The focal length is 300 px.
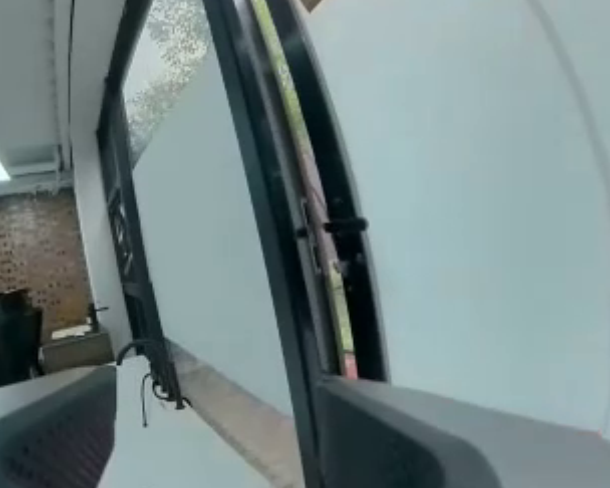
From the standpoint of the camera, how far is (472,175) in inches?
17.20

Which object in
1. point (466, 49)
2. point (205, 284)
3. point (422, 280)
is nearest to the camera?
point (466, 49)

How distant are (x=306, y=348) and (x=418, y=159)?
1.327 feet

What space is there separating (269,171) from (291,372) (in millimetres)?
423

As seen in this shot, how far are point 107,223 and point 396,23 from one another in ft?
9.040

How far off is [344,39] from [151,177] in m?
1.240

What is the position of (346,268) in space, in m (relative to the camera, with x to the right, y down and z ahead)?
(0.083, 0.048, 0.618)

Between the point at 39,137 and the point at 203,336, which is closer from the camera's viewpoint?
the point at 203,336

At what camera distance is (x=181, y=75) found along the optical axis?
3.114 ft

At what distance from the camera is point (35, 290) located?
257.1cm

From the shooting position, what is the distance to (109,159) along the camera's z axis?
209.5 centimetres

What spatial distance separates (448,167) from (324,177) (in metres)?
0.239

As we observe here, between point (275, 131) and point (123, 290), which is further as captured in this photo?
point (123, 290)

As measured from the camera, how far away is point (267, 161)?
23.43 inches

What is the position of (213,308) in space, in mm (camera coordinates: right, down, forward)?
(-326, 241, 1058)

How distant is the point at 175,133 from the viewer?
1069 mm

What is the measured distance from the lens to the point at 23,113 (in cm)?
170.2

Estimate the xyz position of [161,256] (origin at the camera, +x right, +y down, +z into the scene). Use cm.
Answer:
(-75.3, 7.1, 146.9)

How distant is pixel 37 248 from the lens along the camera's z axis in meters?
2.627

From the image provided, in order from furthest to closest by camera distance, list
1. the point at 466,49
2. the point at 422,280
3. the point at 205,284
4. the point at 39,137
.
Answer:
1. the point at 39,137
2. the point at 205,284
3. the point at 422,280
4. the point at 466,49

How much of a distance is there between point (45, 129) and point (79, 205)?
921mm

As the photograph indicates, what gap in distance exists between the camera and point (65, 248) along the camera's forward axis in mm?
2893
